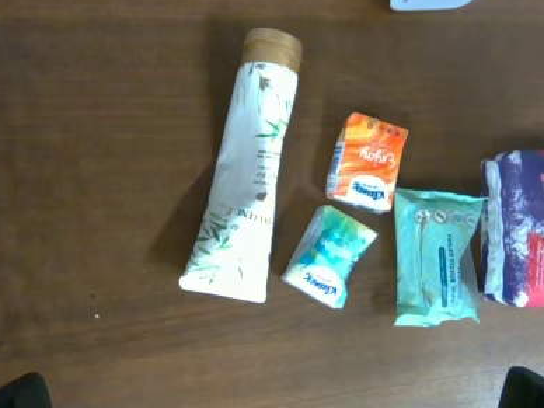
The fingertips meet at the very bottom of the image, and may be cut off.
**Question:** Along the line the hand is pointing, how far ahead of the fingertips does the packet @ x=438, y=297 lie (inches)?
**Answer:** 9.8 in.

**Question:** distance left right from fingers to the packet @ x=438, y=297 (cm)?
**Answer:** 13.3 cm right.

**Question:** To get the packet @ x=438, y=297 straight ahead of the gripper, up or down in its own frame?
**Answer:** Down.

